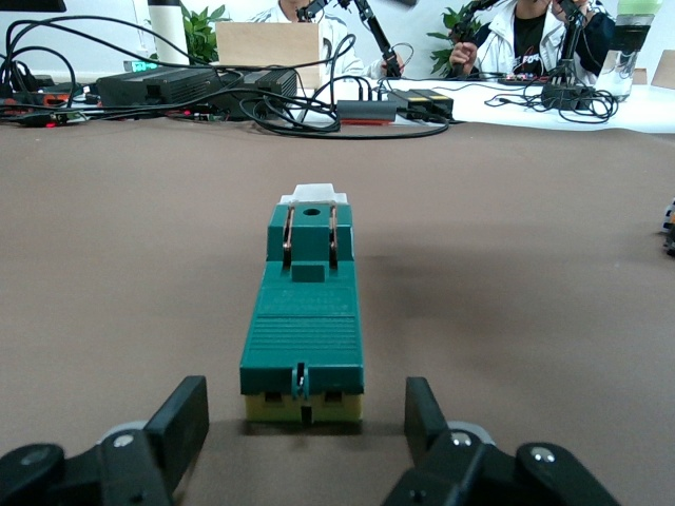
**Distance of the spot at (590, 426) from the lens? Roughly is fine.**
I'd estimate 154 mm.

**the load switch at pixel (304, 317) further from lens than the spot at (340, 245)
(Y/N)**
N

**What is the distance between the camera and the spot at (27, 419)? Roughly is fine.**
Close to 154 mm.

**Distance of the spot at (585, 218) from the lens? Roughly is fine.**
326 mm, roughly.

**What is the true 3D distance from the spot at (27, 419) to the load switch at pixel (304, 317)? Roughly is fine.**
Straight line: 112 mm.

